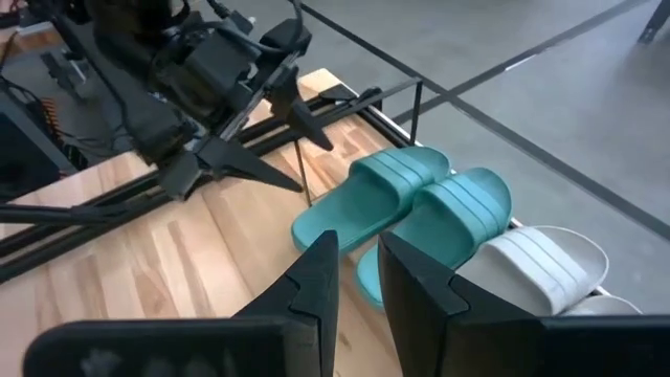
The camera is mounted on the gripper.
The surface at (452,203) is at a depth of 16.5 inches.
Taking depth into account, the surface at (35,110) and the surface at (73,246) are 48.0 inches apart.
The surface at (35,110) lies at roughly 54.6 inches from the camera.
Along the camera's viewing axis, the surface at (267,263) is 20.2 inches out.
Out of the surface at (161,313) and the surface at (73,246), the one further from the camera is the surface at (73,246).
